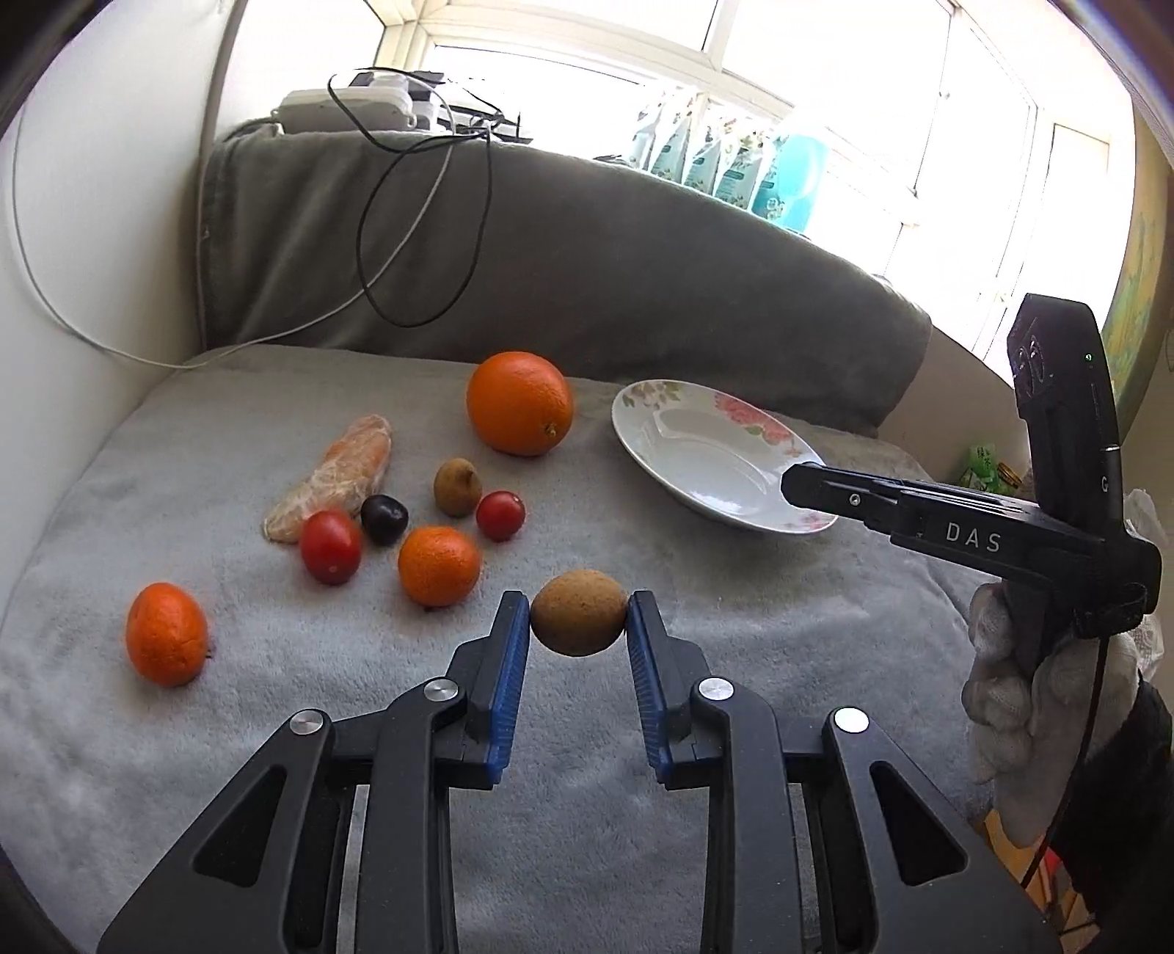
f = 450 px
- What is the depth value of the large orange seen at (519, 402)? A rough figure will do.
- approx. 25 centimetres
- Would you mind estimating how wide the large orange seen at (519, 402) is? A rough figure will do.
- approx. 6 centimetres
- Farther one, the flowered plate or the tan round fruit seen at (580, 610)?
- the flowered plate
- Compute the depth of the grey blanket seen at (577, 856) in camera coordinates. A rough figure will do.
- approx. 11 centimetres
